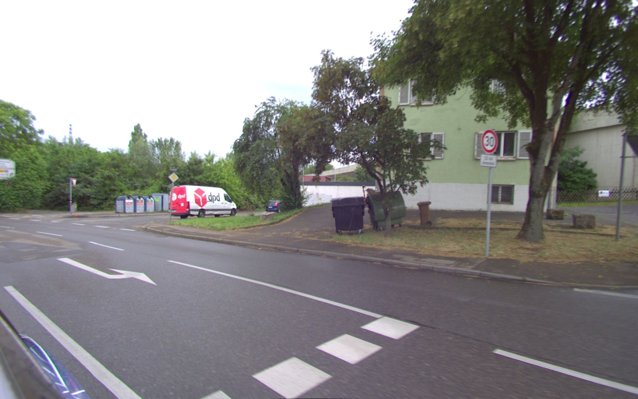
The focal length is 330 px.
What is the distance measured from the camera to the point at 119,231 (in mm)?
17630

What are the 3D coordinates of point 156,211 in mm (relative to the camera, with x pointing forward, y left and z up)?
(35137, 16696, -1332)

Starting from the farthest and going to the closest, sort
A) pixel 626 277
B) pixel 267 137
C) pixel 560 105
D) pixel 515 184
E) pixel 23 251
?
pixel 267 137 > pixel 515 184 > pixel 23 251 > pixel 560 105 > pixel 626 277

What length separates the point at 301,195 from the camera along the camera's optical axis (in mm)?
21253

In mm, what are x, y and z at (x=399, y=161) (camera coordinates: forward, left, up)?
(13076, -3388, 1407)

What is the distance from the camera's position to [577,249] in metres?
8.20

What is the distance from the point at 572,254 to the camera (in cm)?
796

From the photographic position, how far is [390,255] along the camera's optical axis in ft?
30.1

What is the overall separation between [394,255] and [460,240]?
2.76 meters

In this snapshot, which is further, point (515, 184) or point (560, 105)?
point (515, 184)

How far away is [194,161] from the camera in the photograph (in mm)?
41708

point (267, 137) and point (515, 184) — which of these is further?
point (267, 137)

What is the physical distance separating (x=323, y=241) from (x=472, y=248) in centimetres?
487

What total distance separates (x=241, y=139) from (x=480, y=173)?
45.8 feet

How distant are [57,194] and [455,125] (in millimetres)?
42531

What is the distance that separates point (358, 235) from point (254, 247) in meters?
4.12

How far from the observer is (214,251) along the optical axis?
1074 centimetres

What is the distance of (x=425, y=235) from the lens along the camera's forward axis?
11586 millimetres

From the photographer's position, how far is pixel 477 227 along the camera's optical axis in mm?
11422

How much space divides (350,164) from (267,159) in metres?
6.36

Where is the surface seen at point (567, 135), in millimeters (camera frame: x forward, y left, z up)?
(9052, -6927, 1672)

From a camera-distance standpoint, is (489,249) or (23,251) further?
(23,251)

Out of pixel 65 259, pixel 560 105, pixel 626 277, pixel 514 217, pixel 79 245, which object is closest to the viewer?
pixel 626 277
